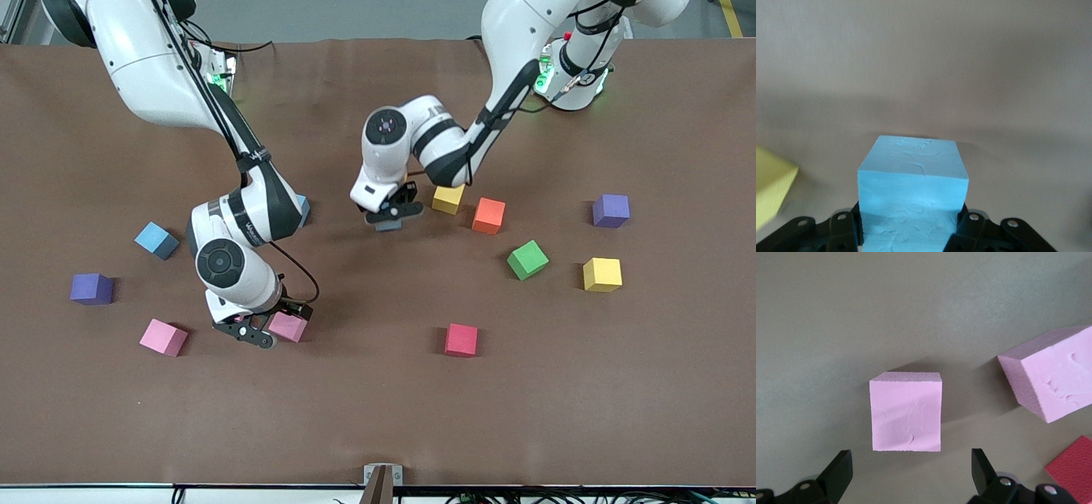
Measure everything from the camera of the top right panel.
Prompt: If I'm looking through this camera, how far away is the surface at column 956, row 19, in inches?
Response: ~6.8 in

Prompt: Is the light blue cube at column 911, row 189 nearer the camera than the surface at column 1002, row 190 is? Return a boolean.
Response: true

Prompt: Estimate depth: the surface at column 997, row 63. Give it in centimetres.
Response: ~17.9 cm

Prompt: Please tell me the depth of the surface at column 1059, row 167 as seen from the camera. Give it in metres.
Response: ~0.198 m

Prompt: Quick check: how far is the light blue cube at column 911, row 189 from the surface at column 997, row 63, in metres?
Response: ~0.133 m

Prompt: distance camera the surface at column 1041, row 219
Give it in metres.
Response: ~0.209 m

